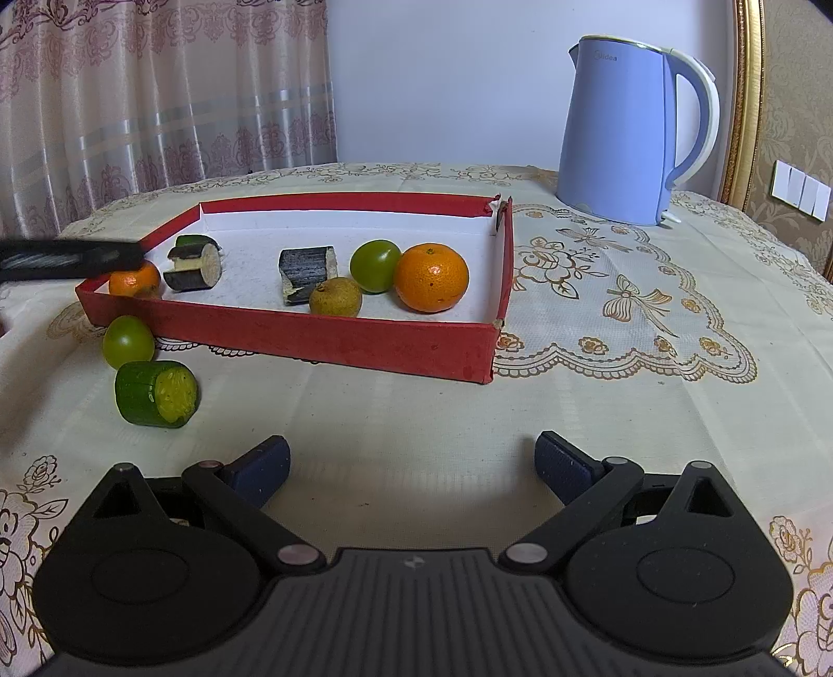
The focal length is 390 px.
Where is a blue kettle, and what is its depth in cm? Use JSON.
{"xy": [632, 133], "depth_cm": 33.9}
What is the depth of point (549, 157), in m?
0.941
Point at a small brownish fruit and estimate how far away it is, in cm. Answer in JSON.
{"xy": [336, 297], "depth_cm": 21.1}
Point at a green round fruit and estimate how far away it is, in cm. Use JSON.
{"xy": [375, 265], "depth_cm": 23.6}
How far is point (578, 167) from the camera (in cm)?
40.1
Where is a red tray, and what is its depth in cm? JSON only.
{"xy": [333, 339], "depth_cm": 18.5}
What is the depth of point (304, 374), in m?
0.194
